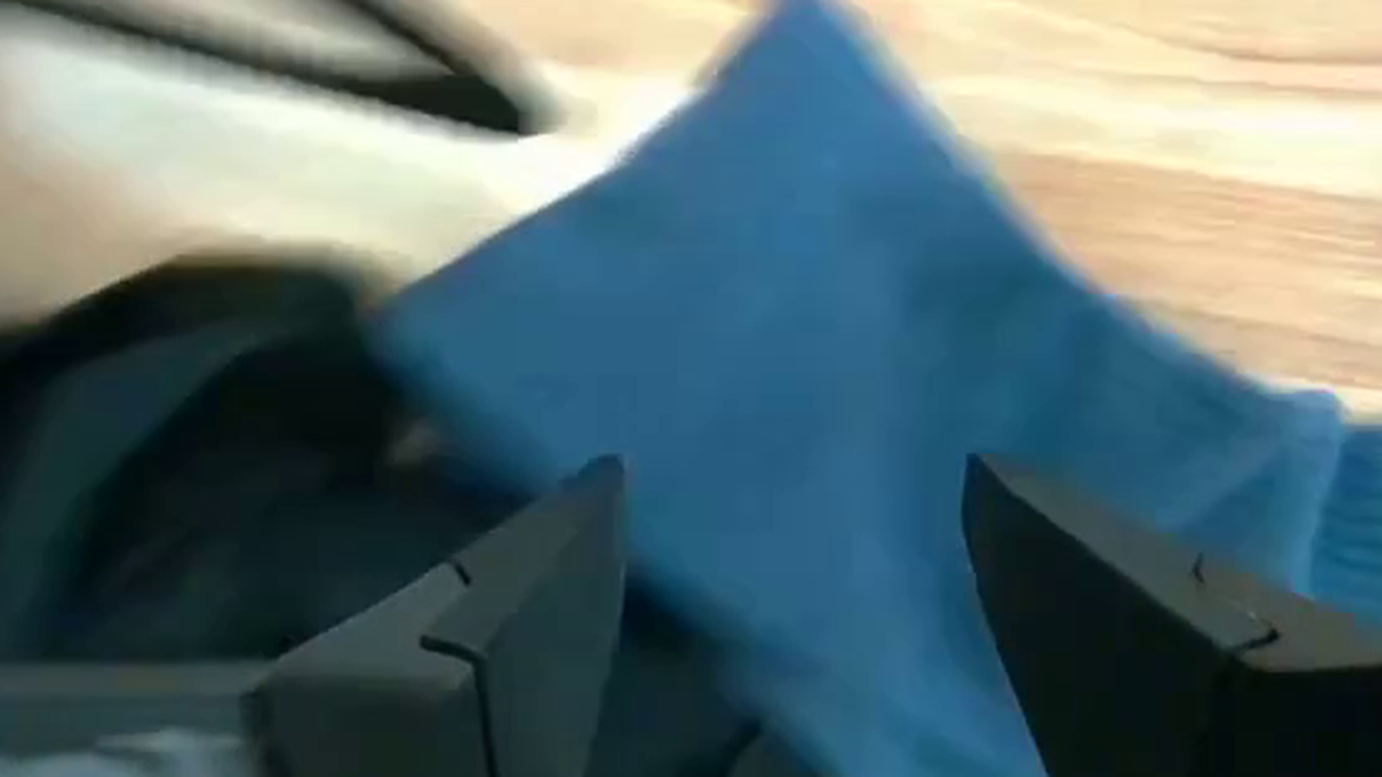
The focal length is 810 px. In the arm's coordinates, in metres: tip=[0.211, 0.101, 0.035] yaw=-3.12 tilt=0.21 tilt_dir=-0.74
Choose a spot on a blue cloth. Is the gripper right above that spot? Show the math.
Blue cloth: at (867, 322)
Where the gripper would land: (821, 387)
Offset right in the image ~ 0.008 m
Offset up in the image ~ 0.013 m
Image right, in the arm's axes = (cos(yaw), sin(yaw)) = (cos(-3.12), sin(-3.12)) = (-1.000, -0.022)
Image up, in the arm's axes = (-sin(yaw), cos(yaw)) = (0.022, -1.000)
Move = offset right * image right + offset up * image up = 0.008 * (-1.000, -0.022) + 0.013 * (0.022, -1.000) = (-0.008, -0.013) m
Goal = tip + move = (0.211, 0.101) + (-0.008, -0.013) = (0.203, 0.088) m
Length of the move = sqrt((-0.008)**2 + (-0.013)**2) = 0.015 m
Lined up (within 0.02 m)? 0.015 < 0.02, so yes
